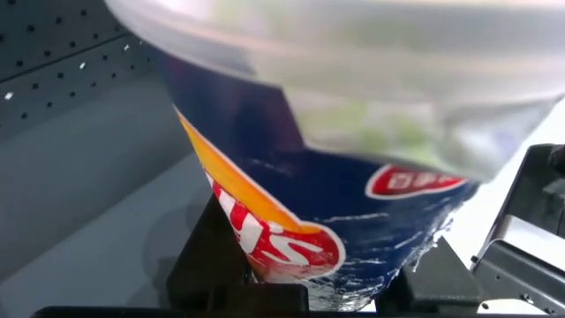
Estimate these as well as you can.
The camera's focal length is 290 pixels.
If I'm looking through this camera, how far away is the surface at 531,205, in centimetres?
42.3
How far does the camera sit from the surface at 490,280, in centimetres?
39.4
